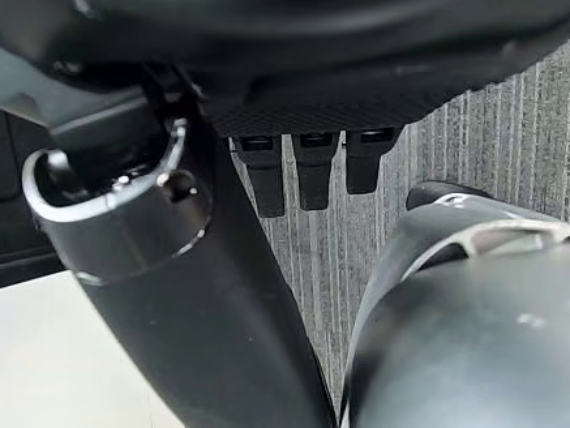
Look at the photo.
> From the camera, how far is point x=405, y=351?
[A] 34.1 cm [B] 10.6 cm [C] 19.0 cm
B
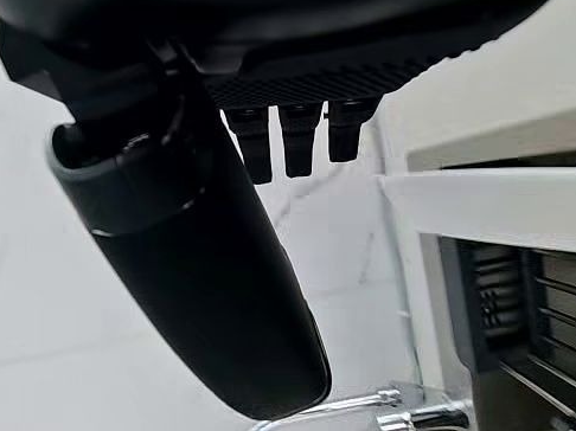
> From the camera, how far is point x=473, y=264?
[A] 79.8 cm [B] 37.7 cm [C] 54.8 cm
B
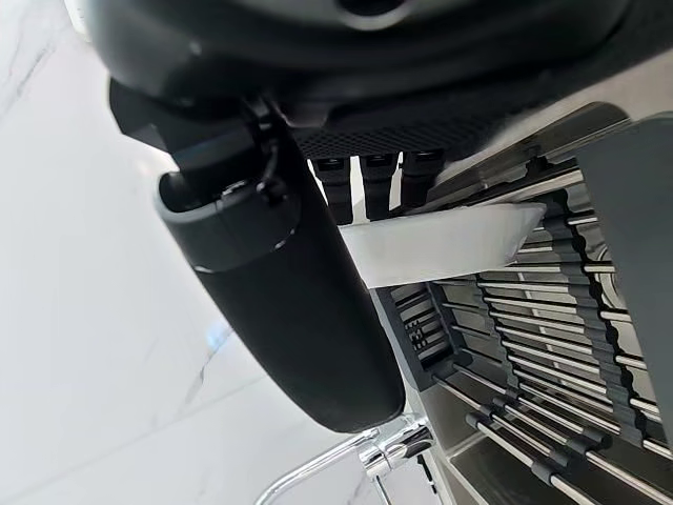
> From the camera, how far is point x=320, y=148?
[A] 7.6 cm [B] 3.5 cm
A
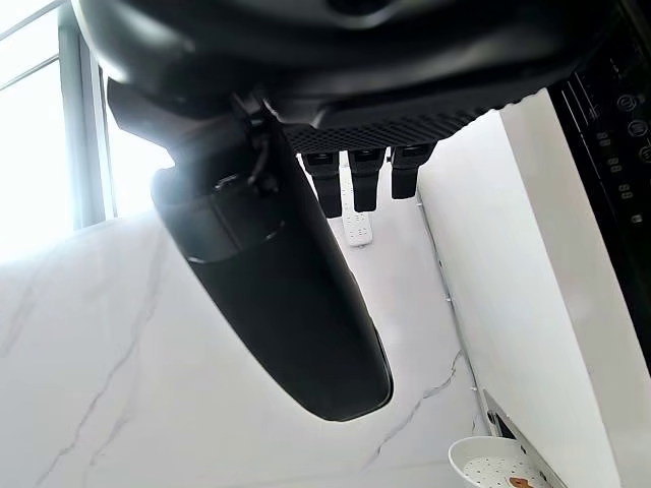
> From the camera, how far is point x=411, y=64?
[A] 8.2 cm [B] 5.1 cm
B
